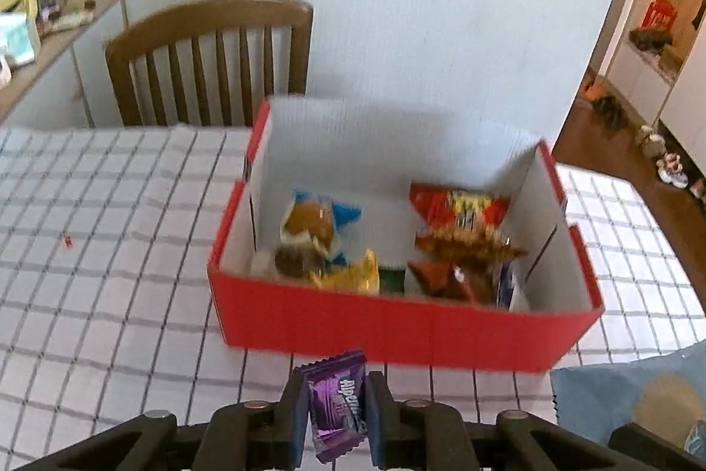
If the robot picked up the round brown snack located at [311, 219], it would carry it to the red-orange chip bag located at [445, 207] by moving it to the right in the frame.
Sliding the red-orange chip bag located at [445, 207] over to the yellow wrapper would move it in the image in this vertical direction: down.
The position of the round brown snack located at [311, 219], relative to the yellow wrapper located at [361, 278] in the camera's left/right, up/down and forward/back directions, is 1.5 inches to the left, 1.9 inches up and 1.2 inches forward.
